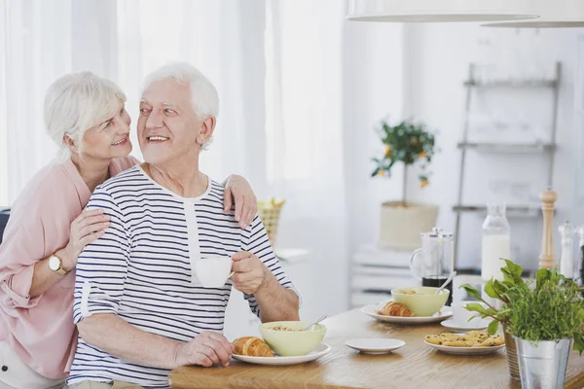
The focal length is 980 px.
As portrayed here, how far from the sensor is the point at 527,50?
609cm

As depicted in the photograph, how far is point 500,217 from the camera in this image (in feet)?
11.4

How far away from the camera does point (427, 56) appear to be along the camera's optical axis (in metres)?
6.35

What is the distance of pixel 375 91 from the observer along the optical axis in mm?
6312

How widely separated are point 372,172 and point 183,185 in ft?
10.3

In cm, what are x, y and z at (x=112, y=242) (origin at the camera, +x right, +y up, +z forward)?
(-44, -12, 240)

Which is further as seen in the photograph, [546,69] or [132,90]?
[546,69]

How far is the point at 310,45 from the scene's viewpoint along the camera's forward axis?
5402mm

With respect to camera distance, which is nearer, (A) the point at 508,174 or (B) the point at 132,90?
(B) the point at 132,90

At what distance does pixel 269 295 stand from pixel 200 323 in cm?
20

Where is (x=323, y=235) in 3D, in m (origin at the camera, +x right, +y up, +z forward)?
(0.18, -0.24, 5.64)

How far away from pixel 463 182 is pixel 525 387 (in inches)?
174

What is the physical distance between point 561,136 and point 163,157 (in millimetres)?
4043

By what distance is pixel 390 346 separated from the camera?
2330 mm

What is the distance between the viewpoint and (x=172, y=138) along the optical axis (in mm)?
2592

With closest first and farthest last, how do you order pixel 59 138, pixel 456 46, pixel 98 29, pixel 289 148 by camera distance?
pixel 59 138, pixel 98 29, pixel 289 148, pixel 456 46

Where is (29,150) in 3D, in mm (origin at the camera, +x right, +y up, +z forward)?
(-845, 143, 3162)

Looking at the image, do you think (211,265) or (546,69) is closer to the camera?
(211,265)

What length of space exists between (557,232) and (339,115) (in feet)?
5.21

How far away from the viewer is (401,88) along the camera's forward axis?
623cm

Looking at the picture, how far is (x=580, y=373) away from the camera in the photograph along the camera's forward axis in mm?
2170

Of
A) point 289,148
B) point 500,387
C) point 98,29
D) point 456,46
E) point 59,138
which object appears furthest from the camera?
point 456,46

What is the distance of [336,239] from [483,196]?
1.10 metres
